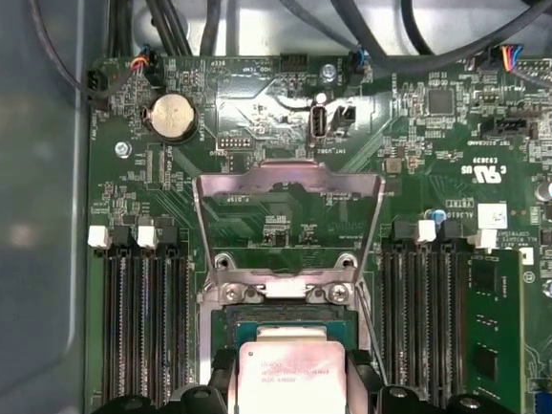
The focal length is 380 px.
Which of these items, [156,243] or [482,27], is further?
[482,27]

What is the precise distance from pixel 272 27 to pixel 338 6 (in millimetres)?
68

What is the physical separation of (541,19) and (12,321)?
0.26 m

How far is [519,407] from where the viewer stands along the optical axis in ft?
0.44

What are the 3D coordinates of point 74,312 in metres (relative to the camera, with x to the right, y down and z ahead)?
(-0.088, 0.046, 0.162)

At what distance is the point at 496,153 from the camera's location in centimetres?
17.4

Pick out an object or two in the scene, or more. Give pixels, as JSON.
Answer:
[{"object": "cpu cover", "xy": [291, 176]}]

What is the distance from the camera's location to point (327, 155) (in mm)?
174

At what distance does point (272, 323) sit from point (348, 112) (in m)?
0.10

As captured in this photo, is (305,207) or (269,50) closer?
(305,207)

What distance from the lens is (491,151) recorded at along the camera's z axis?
17.4cm

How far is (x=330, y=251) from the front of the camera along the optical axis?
0.17 meters

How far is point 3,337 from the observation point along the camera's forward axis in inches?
4.75

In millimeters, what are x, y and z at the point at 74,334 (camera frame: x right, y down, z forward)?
(-88, 56, 162)

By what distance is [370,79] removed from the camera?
17.7 cm

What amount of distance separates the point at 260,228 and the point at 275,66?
0.246 ft

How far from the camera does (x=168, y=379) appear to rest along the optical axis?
0.16 metres
